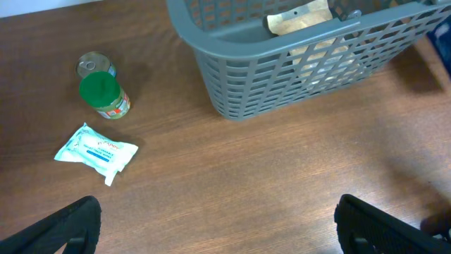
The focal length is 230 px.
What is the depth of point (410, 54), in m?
0.556
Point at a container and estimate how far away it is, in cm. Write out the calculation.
Location: (102, 92)
Opposite edges: (93, 107), (117, 83)
Size in the image = sqrt((117 - 93)**2 + (107 - 83)**2) = 34 px
True size ~ 6.1 cm
Depth = focal length * true size / size in the image = 230 * 6.1 / 34 = 41.3 cm
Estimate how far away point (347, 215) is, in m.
0.087
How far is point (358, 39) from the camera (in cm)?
28.4
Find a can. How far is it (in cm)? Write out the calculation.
Location: (93, 63)
Opposite edges: (76, 65), (112, 63)
Size in the image = sqrt((112 - 76)**2 + (65 - 63)**2) = 36 px
True size ~ 7.6 cm
Depth = focal length * true size / size in the image = 230 * 7.6 / 36 = 48.6 cm
